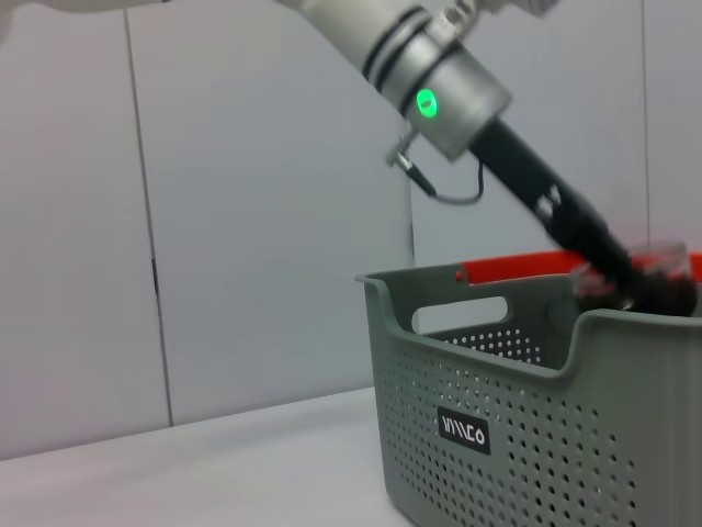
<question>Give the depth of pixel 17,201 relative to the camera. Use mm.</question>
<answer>798 mm.</answer>
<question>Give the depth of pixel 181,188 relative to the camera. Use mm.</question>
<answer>865 mm.</answer>
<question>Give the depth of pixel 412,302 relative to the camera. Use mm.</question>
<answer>617 mm.</answer>
